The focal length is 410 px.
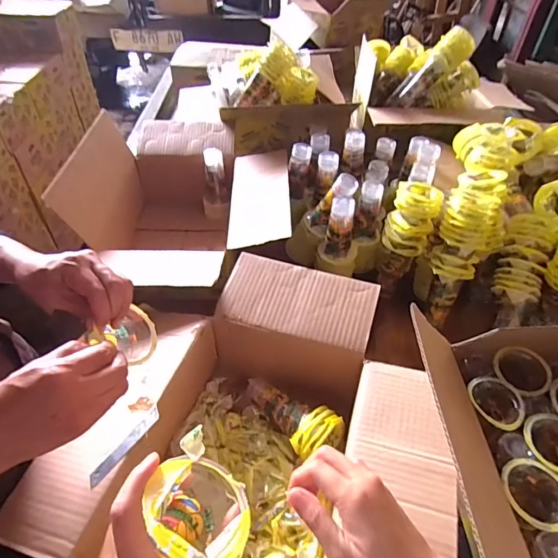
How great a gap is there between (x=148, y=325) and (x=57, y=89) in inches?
60.92

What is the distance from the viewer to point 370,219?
0.787 meters

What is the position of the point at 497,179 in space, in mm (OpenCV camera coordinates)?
(368, -168, 693)

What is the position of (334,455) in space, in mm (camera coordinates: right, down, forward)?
(43, 137, 318)

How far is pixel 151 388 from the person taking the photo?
0.529 metres

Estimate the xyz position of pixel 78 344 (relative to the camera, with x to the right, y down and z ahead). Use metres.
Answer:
(-0.182, 0.059, 0.373)

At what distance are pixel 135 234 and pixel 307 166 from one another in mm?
422

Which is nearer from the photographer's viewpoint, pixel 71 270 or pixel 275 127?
pixel 71 270

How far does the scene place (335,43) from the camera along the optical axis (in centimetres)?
154.5

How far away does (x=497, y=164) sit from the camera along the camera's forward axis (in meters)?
0.741

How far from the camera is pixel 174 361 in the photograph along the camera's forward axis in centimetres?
55.7

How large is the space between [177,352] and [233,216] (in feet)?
1.050

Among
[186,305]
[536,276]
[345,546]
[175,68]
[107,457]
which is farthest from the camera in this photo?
[175,68]

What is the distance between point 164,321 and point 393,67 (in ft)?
3.139

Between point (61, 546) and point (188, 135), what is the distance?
2.758 feet

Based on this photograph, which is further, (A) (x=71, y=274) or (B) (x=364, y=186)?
(B) (x=364, y=186)

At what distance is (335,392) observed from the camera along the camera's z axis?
598 mm

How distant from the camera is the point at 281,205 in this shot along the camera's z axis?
78.5cm

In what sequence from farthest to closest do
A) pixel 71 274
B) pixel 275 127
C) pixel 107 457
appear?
pixel 275 127, pixel 107 457, pixel 71 274

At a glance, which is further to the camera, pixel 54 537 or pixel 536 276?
pixel 536 276

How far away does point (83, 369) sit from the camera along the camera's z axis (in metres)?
0.333

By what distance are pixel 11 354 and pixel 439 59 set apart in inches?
42.41

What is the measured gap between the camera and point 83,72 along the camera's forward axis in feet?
5.995
